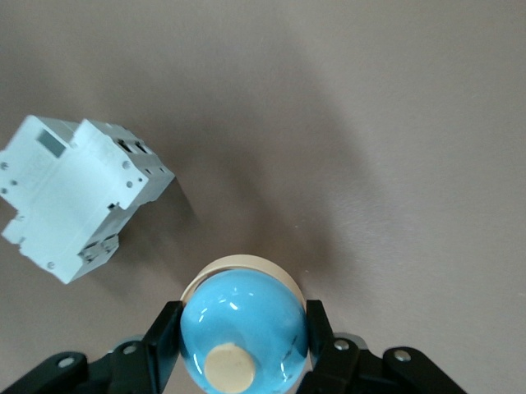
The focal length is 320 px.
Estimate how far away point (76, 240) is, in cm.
15.8
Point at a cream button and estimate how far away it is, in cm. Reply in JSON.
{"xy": [230, 368], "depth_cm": 11.7}
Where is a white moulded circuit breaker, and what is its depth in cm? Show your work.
Position in the image: (79, 197)
Edges: (19, 248), (118, 126)
Size in pixels = sqrt((118 - 19)^2 + (248 - 126)^2) = 157 px
Real size ≈ 8.0 cm
Distance from the camera = focal length * real size / size in pixels = 320 * 8.0 / 157 = 16.3 cm
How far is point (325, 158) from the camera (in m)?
0.18
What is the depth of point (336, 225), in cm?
18.1
